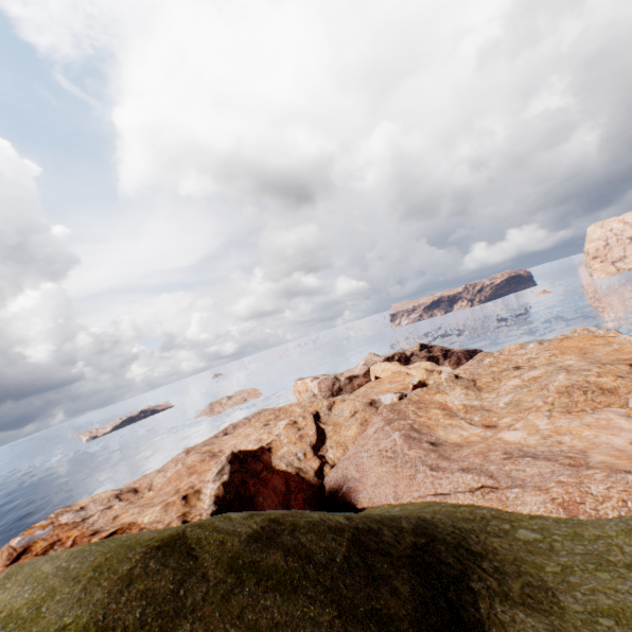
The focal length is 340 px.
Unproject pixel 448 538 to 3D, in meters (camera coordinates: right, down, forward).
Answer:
(5.86, 9.96, 14.89)

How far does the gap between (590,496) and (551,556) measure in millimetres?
6625

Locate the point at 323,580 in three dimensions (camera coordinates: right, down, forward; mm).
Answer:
(222, 7563, 9441)

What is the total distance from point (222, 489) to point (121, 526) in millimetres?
6003

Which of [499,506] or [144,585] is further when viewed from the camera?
[499,506]

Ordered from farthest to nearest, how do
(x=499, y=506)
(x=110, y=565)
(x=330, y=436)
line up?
(x=330, y=436) → (x=499, y=506) → (x=110, y=565)

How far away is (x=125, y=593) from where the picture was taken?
25.9 ft

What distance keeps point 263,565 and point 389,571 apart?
13.8 ft

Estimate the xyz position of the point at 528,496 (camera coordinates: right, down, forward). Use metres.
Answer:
(12.96, 11.16, 20.56)

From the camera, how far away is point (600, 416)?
2756 cm

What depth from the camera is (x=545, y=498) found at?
19.9 m

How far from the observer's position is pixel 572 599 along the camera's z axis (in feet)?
36.9

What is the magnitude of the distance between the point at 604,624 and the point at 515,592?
2300mm

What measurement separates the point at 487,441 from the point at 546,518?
1094 cm

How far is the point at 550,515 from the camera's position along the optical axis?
1899 cm

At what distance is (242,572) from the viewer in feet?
29.8

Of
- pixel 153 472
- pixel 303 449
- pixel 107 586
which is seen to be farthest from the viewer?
pixel 153 472

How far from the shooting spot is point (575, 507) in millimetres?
18615

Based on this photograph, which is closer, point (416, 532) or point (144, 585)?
point (144, 585)

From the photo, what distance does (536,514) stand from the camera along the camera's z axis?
1951 cm

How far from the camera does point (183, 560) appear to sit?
9.11 m

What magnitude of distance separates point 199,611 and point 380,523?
877 cm

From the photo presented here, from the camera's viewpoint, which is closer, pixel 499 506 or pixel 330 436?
pixel 499 506
